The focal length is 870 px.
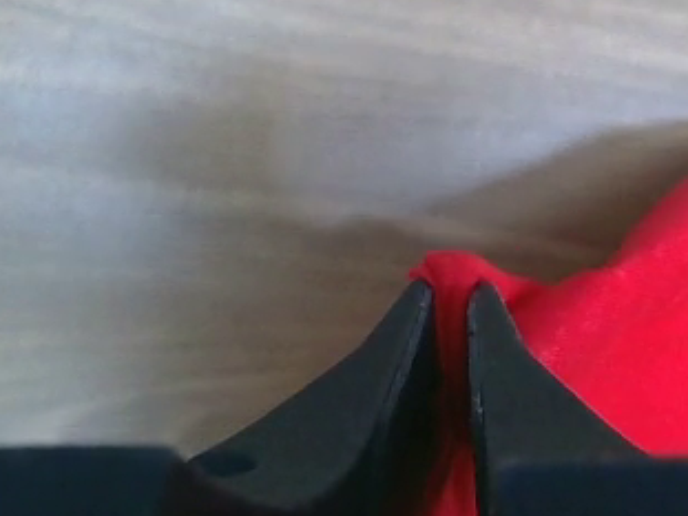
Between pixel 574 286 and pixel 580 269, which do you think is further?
pixel 580 269

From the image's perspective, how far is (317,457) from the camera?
0.08 m

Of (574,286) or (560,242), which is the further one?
(560,242)

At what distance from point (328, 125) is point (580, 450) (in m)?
0.15

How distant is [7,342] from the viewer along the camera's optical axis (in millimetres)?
209

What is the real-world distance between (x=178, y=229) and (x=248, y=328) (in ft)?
0.10

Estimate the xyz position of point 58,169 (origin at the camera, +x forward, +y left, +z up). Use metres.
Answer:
(0.206, 0.063, 0.020)

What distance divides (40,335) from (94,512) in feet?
0.61

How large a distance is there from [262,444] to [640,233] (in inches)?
6.28

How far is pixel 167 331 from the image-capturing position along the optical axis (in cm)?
21.4

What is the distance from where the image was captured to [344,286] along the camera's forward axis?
0.718ft

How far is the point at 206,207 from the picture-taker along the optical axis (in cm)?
21.2

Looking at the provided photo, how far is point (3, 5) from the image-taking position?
0.20 meters

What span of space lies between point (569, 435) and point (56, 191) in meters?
0.15

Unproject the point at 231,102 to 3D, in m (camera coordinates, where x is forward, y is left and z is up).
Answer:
(0.209, 0.026, 0.037)

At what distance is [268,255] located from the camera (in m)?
0.21

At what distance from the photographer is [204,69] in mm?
208

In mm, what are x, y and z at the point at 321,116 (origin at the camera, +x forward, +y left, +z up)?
(213, 5, 35)

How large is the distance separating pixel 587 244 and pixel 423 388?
0.468 ft

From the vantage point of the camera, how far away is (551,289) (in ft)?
0.67
